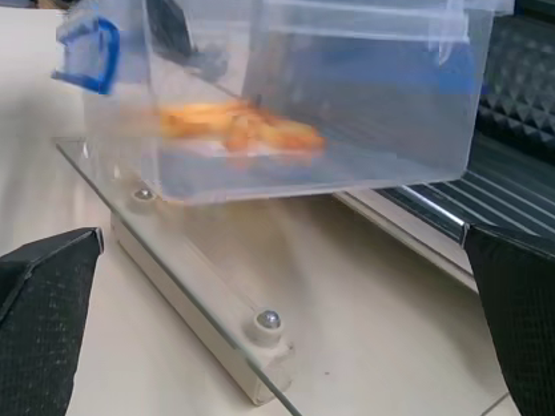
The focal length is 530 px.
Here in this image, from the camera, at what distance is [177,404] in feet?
0.647

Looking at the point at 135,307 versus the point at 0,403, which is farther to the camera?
the point at 135,307

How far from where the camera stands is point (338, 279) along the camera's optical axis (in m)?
0.285

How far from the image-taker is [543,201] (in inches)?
14.28

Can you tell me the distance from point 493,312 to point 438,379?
153mm

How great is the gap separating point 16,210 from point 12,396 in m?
0.248

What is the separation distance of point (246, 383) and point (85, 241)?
0.133 meters

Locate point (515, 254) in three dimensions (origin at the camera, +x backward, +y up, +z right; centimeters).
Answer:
(-8.6, -0.7, 3.8)

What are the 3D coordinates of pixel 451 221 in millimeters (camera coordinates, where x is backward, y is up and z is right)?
(-309, -8, 101)

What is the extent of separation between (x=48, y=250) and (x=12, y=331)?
0.67 inches

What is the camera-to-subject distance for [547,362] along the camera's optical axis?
75 mm

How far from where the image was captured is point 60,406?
0.260 ft

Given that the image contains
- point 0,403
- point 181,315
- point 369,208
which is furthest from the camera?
point 369,208

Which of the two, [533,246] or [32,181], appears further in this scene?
[32,181]

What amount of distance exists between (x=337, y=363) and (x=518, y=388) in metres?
0.150

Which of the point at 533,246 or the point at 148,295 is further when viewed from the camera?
the point at 148,295

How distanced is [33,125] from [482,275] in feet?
1.202

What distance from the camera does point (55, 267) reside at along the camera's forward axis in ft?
0.259

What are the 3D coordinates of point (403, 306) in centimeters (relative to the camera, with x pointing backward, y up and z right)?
(-27.5, -5.1, 6.5)

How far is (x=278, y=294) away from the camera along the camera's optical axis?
0.263m

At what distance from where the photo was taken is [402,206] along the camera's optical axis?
1.025 ft

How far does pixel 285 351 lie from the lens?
21.4 centimetres

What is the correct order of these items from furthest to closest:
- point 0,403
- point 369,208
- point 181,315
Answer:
point 369,208, point 181,315, point 0,403
